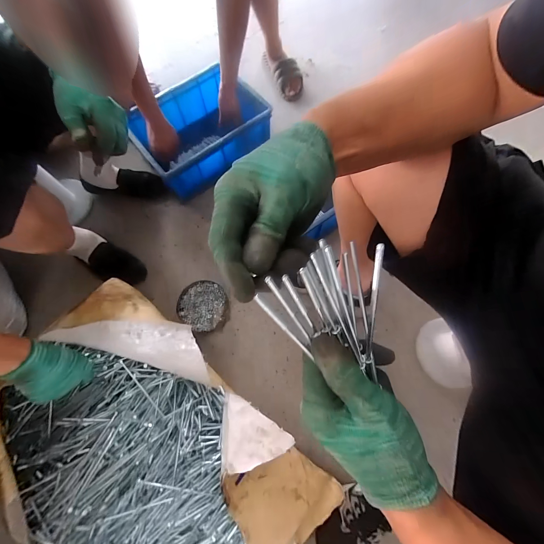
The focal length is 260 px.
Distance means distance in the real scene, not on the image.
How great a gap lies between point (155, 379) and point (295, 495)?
38.1 centimetres

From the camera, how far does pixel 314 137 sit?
20.4 centimetres

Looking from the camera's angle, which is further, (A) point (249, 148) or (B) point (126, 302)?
(A) point (249, 148)

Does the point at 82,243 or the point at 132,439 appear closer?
the point at 132,439

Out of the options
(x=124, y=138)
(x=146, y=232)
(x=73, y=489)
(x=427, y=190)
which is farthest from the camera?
(x=146, y=232)

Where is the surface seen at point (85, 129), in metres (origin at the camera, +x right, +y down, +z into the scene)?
(-0.274, -0.210, 0.385)

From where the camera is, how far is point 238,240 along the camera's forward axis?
0.626 feet

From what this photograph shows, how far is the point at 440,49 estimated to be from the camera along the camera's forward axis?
251 mm

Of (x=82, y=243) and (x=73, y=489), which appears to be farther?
(x=82, y=243)

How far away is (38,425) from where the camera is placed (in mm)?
575

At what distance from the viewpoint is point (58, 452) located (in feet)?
1.78

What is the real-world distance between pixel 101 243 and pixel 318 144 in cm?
77.2

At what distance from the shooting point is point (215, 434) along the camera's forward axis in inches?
21.95

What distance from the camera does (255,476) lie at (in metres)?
0.52

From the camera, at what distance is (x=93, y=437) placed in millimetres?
547

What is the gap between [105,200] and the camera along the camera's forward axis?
0.88m

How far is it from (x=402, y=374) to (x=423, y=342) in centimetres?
10.8

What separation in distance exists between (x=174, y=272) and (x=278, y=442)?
1.795 ft

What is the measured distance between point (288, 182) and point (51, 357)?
529 mm

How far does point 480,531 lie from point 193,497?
505 millimetres

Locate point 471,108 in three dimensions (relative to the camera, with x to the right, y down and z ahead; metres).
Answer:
(0.208, -0.171, 0.273)

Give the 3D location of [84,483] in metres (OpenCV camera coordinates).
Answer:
(-0.365, 0.413, 0.512)

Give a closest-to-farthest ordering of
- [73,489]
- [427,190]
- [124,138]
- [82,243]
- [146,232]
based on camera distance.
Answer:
[427,190] < [124,138] < [73,489] < [82,243] < [146,232]
